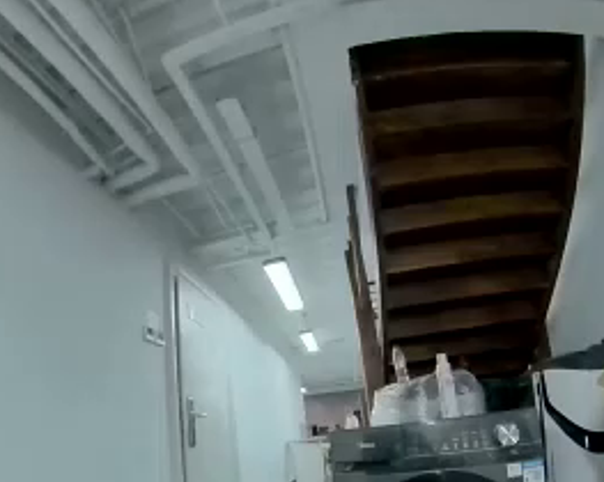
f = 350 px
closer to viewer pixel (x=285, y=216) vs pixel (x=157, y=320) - pixel (x=157, y=320)
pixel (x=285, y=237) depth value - 312 centimetres
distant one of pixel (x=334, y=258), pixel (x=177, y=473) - pixel (x=334, y=258)
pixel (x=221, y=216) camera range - 255 centimetres
